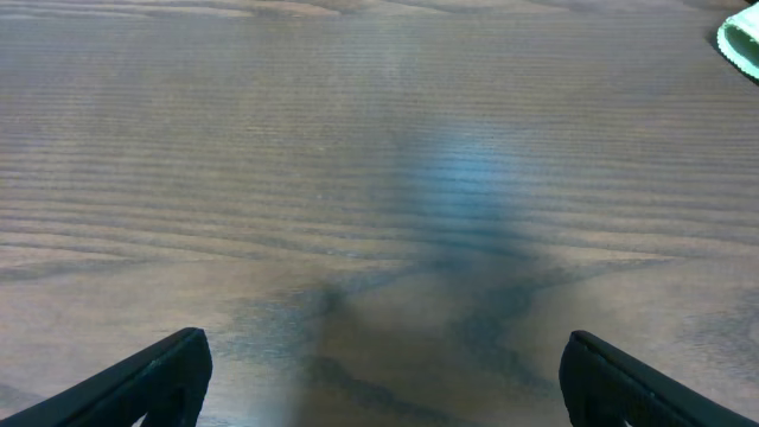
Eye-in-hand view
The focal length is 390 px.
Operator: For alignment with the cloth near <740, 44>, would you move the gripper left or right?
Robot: Right, that's it.
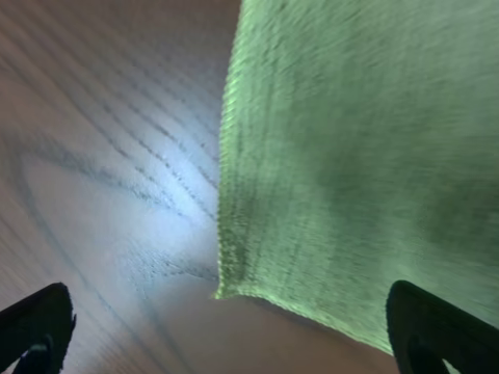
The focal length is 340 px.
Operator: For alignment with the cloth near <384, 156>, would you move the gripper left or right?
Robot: Right, that's it.
